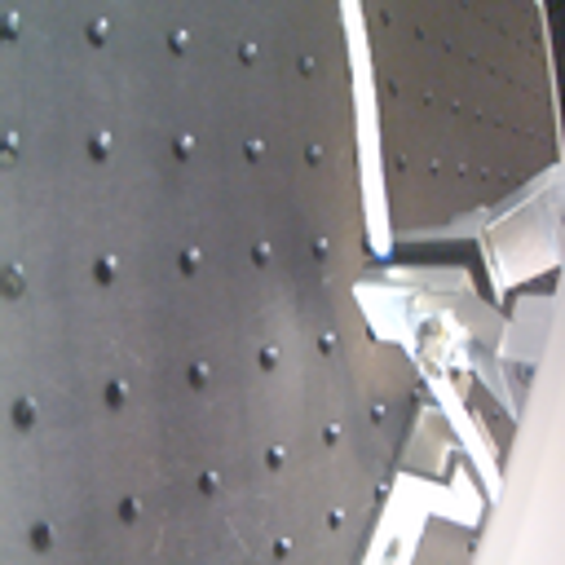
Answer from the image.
[INFO] farther from lens, pixel (x=478, y=403) or pixel (x=112, y=355): Pixel (x=478, y=403).
[INFO] camera range to pixel (x=147, y=333): 12.3cm.
[INFO] pixel (x=386, y=434) or pixel (x=46, y=240) in front: Pixel (x=46, y=240).
[INFO] pixel (x=112, y=355) ↔ pixel (x=478, y=403) distance: 18.4cm.
[INFO] pixel (x=19, y=509) range from camera: 10.0cm.
[INFO] depth to pixel (x=41, y=41): 10.6cm.
[INFO] measured distance pixel (x=41, y=41) to pixel (x=19, y=509): 8.9cm.
[INFO] point-to-point distance pixel (x=386, y=434)–pixel (x=46, y=240): 13.4cm.
